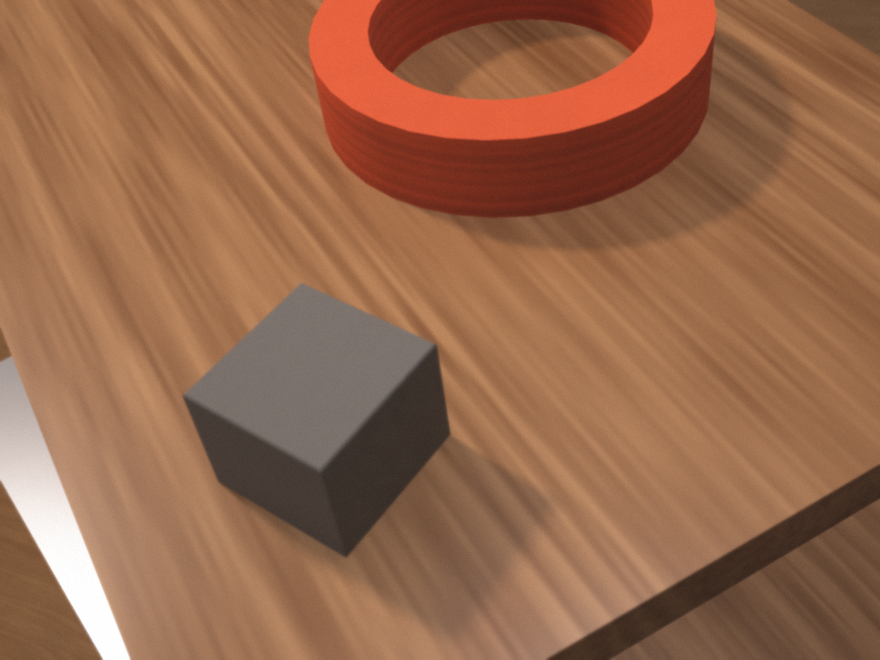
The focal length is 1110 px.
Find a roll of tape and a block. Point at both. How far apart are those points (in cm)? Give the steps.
Roll of tape: pixel (510, 136), depth: about 26.1 cm
Block: pixel (322, 416), depth: about 20.2 cm
Gap in the image plane: about 7.2 cm
Depth gap = 26.1 - 20.2 = 5.9 cm
Distance = sqrt(gap in the image plane^2 + depth gap^2) = sqrt(7.2^2 + 5.9^2) = 9.3 cm
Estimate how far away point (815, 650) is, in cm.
33.1
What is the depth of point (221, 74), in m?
0.34
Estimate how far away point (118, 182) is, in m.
0.30
